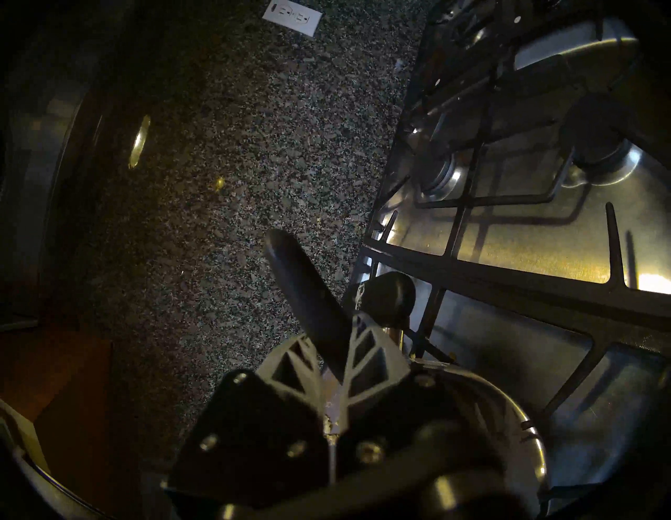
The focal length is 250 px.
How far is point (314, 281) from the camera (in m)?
0.116
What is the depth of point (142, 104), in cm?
40.7
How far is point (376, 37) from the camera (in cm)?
50.7
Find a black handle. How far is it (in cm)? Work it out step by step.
Location: (322, 318)
Edges: (294, 313), (329, 291)
Span in pixels = sqrt((329 - 294)**2 + (313 - 291)**2) = 41 px
Actual span ~ 1.9 cm
Distance = focal length * actual span / span in pixels = 250 * 1.9 / 41 = 11.6 cm
